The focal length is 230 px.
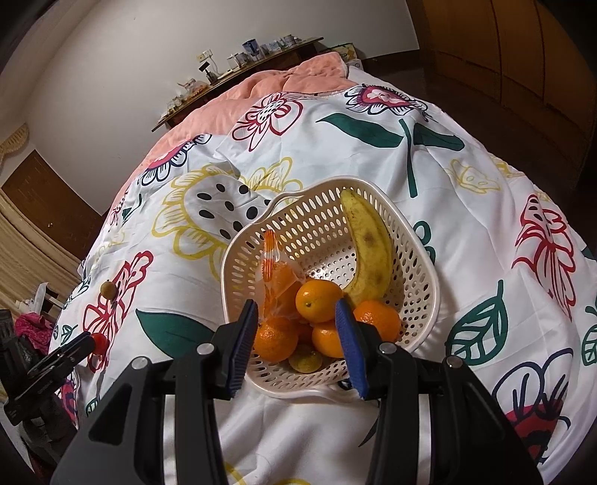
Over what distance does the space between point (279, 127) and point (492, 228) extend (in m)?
0.381

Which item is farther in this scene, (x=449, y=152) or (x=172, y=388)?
(x=449, y=152)

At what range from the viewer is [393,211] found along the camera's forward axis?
0.537 feet

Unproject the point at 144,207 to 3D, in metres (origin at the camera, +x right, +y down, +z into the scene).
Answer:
(-0.245, -0.061, 0.307)

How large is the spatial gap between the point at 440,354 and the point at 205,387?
0.530ft

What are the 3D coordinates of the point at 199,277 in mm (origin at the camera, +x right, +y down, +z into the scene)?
(-94, 30, 206)

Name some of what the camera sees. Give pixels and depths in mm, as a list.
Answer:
- banana (369,250): 178 mm

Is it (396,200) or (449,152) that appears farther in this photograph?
(449,152)

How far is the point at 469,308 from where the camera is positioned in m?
0.123

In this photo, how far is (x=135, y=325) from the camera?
16.0cm

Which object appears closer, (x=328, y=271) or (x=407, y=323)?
(x=407, y=323)

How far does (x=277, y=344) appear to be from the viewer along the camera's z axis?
17.2cm

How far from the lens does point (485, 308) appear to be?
0.374 ft

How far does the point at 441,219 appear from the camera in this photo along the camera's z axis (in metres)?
0.190

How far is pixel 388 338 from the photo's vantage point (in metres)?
0.151

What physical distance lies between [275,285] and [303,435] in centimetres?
11.7

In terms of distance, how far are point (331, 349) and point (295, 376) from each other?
0.130ft

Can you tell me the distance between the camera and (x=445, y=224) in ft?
0.610
